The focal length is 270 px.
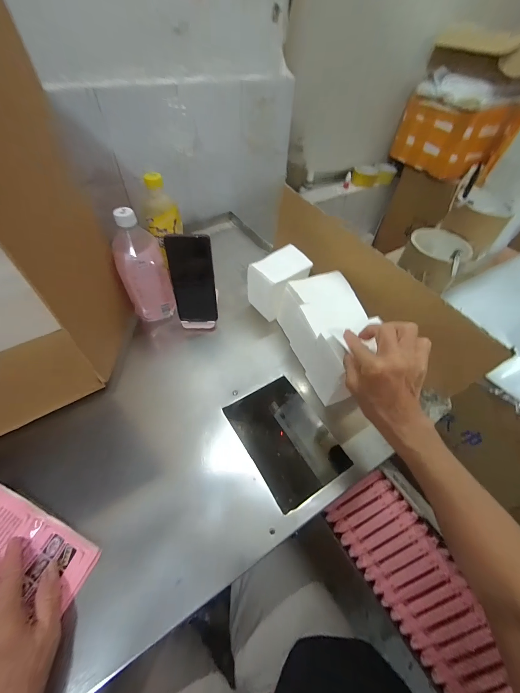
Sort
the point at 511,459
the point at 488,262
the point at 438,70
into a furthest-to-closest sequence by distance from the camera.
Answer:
the point at 438,70
the point at 488,262
the point at 511,459

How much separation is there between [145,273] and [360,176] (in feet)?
3.12

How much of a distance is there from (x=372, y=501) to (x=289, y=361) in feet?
0.82

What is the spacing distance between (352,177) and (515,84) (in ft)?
1.44

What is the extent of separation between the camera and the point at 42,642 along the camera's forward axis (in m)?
0.24

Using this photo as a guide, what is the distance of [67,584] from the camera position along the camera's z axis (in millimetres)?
281

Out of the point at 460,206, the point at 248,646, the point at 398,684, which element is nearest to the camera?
the point at 398,684

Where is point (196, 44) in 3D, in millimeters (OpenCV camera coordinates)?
(-122, -574, 506)

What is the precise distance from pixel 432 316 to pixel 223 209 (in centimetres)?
59.4

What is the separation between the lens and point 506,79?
0.72m

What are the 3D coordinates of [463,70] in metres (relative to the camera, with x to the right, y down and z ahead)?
(0.556, -0.758, 0.754)

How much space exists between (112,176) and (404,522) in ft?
2.68

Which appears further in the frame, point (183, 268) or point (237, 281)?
point (237, 281)

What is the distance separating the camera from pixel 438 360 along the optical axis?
394 mm

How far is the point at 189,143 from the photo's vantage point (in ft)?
1.97

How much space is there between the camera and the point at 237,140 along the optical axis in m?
0.66

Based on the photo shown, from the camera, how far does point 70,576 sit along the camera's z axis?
0.29m

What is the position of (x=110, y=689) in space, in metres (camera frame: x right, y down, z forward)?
(-0.193, 0.440, 0.336)

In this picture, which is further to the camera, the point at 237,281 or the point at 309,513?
the point at 237,281

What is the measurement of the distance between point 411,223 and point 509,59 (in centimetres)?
44.9

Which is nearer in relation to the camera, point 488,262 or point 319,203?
point 488,262

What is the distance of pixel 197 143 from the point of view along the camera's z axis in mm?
610

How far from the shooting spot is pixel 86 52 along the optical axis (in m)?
0.41
